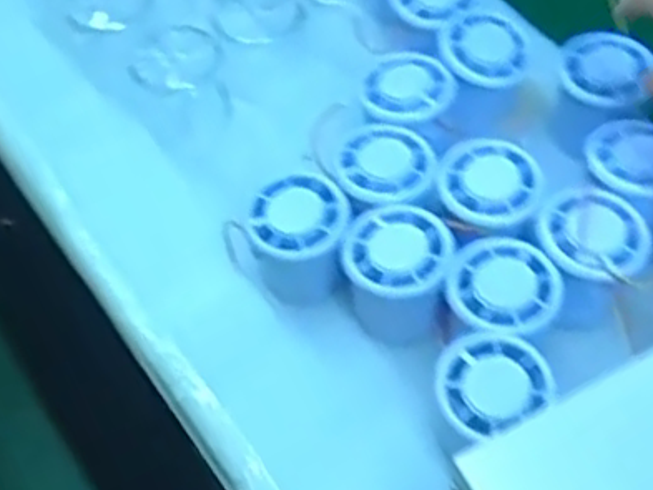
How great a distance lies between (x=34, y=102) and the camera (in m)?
0.65

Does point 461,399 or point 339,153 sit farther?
point 339,153

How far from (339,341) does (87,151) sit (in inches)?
8.55

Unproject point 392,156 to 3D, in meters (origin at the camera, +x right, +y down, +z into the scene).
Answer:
(0.037, -0.048, 0.538)

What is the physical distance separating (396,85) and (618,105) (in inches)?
5.00

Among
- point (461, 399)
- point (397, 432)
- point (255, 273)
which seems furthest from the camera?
point (255, 273)

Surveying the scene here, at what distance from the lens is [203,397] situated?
53.9cm

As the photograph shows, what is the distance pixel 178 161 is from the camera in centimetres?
61.9

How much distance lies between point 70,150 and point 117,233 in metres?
0.08

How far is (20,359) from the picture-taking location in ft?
4.58

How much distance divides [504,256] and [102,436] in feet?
3.10

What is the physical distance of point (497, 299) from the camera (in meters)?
0.49

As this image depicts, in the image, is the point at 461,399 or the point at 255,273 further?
the point at 255,273

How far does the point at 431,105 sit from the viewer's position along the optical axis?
0.56m

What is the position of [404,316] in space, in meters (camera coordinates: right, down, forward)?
(0.043, 0.039, 0.537)

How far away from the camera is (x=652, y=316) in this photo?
517 millimetres

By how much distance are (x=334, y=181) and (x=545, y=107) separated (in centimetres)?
15.1

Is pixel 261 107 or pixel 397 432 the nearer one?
pixel 397 432

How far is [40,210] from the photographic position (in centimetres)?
61.6

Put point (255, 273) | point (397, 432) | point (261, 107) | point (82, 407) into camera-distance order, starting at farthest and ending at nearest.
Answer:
point (82, 407) → point (261, 107) → point (255, 273) → point (397, 432)

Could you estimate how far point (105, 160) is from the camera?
0.63 meters

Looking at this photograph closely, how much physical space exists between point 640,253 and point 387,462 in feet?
0.56

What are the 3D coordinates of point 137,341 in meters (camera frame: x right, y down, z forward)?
(-0.108, 0.055, 0.557)
